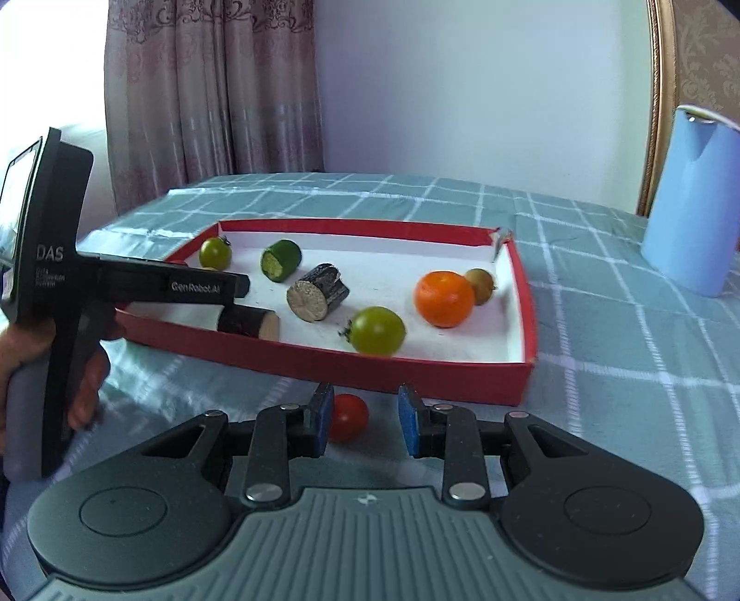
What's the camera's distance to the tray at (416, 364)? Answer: 17.6 centimeters
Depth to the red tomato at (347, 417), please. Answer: 15.1 centimeters
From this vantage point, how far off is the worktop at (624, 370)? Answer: 20.1 centimeters
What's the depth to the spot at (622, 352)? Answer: 21.6 centimeters
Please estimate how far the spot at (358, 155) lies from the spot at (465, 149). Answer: 44.7 centimeters
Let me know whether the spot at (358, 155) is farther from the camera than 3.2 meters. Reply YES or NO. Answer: NO
